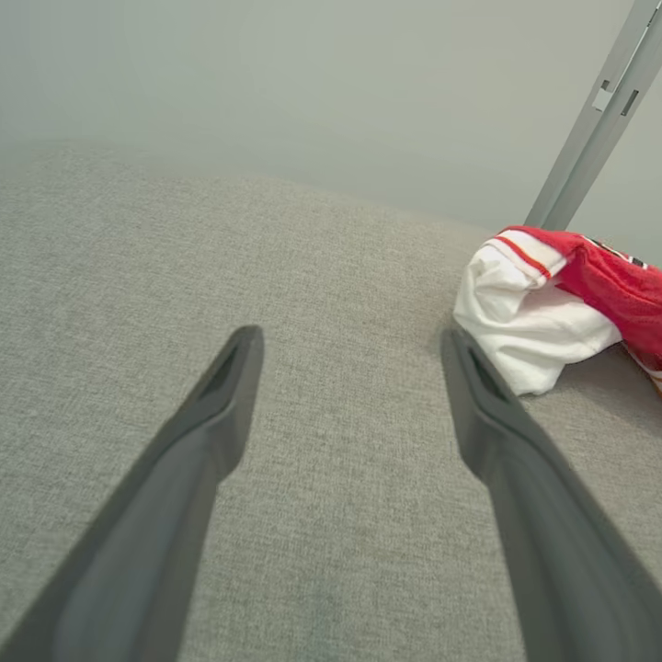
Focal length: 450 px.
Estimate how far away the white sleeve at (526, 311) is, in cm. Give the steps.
Actual size ≈ 7.7 cm
Edges: (478, 252), (568, 363)
Apparent size = √((568 − 478)² + (363 − 252)²) = 143 px
Depth = focal length × actual size ÷ apparent size = 450 × 7.7 ÷ 143 = 24.2 cm
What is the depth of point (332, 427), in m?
0.21
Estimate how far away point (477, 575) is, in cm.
17.2
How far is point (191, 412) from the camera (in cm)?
8.0
